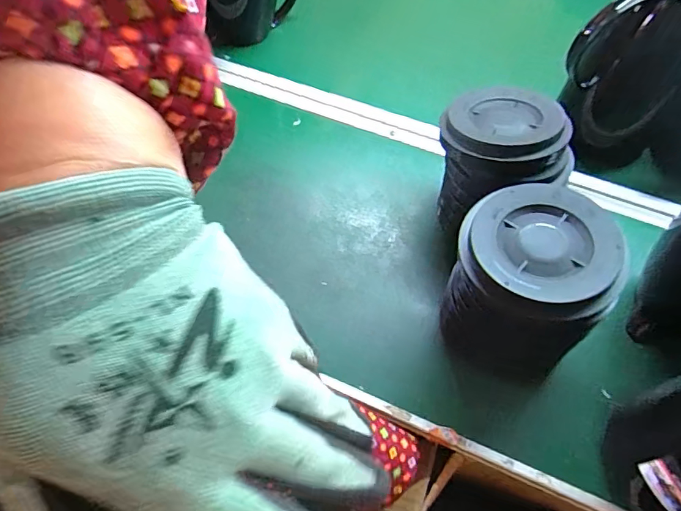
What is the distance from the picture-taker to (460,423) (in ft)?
1.36

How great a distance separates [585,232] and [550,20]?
79.7 cm

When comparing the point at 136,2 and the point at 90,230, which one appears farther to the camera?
the point at 136,2

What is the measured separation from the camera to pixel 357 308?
1.554 ft

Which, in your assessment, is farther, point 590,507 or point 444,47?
point 444,47

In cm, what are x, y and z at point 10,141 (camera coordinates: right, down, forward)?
(-9.5, -3.3, 13.1)

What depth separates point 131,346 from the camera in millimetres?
123

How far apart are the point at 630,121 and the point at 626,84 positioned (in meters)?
0.05

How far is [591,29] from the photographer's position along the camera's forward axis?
0.50 meters

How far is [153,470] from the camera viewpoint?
0.12 meters

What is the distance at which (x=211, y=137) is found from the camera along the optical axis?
0.676 feet

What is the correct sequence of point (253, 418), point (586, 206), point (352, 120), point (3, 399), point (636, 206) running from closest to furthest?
1. point (3, 399)
2. point (253, 418)
3. point (586, 206)
4. point (636, 206)
5. point (352, 120)

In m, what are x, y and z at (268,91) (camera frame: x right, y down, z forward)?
(-0.103, -0.234, 0.648)

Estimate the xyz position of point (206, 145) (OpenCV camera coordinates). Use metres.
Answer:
(-0.062, -0.051, 0.210)

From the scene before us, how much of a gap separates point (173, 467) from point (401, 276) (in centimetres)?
39.1

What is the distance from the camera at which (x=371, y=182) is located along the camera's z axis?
0.56 metres

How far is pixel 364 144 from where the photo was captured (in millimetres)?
601

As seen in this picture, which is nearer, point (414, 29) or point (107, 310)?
point (107, 310)

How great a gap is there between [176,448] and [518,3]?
1.06 metres

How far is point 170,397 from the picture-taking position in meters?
0.12

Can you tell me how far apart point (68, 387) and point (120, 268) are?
0.03m

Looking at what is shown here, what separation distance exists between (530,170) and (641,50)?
0.946 feet

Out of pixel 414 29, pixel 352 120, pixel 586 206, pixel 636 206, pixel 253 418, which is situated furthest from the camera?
pixel 414 29
